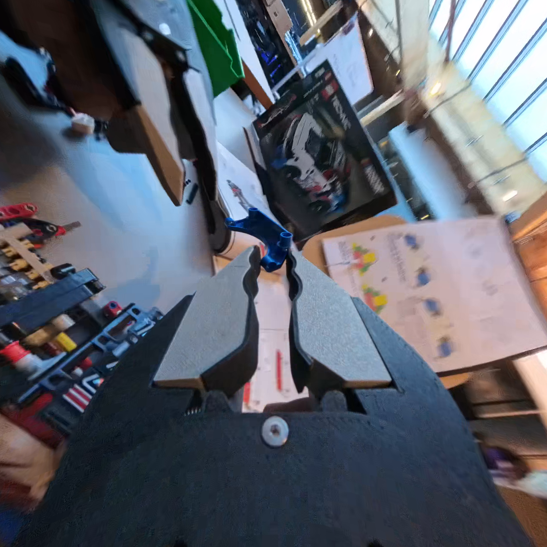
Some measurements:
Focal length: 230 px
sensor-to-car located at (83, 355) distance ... 11.2 cm
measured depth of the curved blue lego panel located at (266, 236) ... 15.4 cm
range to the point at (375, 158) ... 49.4 cm
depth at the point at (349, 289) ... 44.4 cm
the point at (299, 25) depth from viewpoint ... 434.3 cm
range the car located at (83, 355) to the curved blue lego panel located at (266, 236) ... 11.7 cm
